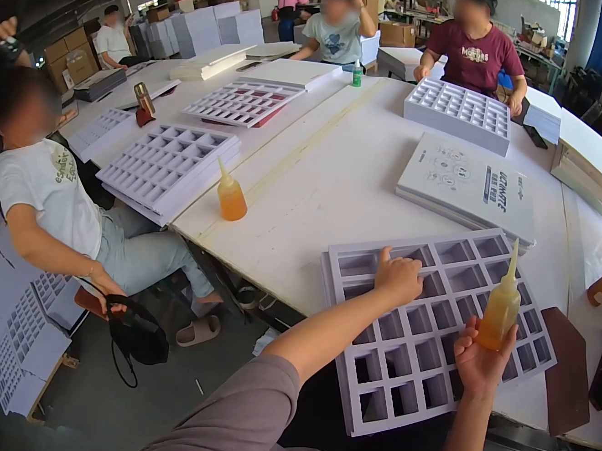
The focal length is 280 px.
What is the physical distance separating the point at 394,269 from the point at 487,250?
301 millimetres

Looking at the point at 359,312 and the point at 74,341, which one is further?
the point at 74,341

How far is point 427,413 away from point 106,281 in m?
0.730

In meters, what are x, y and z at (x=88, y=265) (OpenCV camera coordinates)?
(-0.496, 0.087, 0.511)

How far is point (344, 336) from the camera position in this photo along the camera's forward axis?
0.357 meters

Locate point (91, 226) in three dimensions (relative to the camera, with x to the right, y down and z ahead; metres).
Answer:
(-0.634, -0.006, 0.676)

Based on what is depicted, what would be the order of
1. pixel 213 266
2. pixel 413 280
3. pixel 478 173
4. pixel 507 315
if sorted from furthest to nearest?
1. pixel 213 266
2. pixel 478 173
3. pixel 413 280
4. pixel 507 315

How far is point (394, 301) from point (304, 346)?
0.605ft

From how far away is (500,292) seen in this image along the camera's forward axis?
0.346 m

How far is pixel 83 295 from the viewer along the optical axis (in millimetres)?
755

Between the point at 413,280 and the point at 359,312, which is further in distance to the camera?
the point at 413,280

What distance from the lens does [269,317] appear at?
3.880 feet

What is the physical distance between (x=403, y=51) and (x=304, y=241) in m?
2.050

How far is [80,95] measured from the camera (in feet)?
5.604

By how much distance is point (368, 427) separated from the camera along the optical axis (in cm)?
32.7

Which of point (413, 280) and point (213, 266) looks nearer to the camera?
point (413, 280)

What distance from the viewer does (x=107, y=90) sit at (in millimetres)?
1714

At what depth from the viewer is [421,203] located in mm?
674

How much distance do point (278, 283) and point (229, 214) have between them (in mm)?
225

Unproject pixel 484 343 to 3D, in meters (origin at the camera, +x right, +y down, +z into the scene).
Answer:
(0.306, 0.192, 0.362)

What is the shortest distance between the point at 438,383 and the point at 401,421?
9.4 centimetres

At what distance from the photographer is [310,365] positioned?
0.301 meters

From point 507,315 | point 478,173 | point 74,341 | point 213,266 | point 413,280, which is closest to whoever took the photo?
point 507,315
